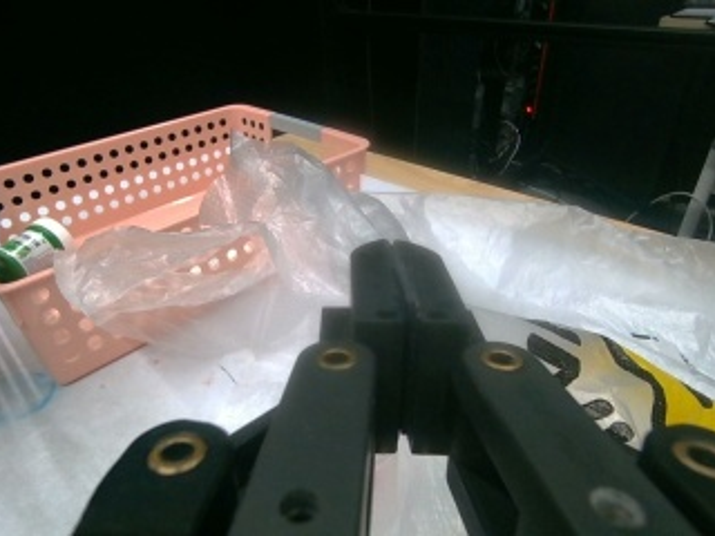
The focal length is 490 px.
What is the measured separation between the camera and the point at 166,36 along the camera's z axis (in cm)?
113.6

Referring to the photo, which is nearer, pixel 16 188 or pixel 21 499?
pixel 21 499

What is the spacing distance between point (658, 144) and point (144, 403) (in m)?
1.765

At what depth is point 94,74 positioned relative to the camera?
40.95 inches

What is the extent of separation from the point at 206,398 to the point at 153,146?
311 millimetres

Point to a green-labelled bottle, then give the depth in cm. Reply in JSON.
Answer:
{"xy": [25, 253], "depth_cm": 38.3}

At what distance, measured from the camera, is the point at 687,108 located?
57.97 inches

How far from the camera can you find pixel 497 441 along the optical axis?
6.1 centimetres

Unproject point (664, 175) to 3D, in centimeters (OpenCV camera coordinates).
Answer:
(100.3, -30.3, 158.7)

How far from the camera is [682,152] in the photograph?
1522 mm

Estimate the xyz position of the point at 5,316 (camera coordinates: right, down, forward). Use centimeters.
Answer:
(-27.2, 3.7, 36.9)

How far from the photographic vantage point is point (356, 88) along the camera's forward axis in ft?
5.221

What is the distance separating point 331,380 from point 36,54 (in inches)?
45.82

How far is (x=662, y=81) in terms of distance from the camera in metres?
1.518

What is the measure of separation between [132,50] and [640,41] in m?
1.060

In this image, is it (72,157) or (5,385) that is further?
(72,157)

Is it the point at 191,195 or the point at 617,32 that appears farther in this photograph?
the point at 617,32

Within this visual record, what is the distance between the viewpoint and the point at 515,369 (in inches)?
2.76
